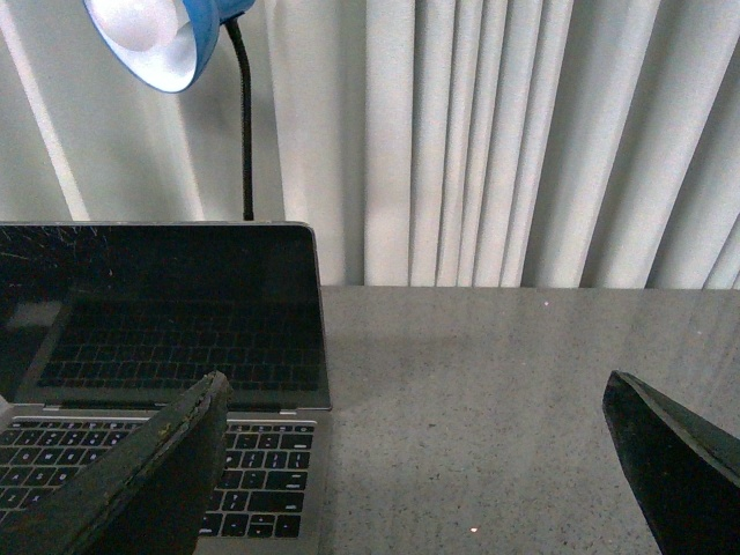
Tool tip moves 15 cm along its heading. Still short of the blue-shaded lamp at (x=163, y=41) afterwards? yes
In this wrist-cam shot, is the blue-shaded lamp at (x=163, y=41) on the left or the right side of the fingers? left
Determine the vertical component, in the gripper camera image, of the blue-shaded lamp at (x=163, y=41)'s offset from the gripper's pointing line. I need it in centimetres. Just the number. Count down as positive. -5.6
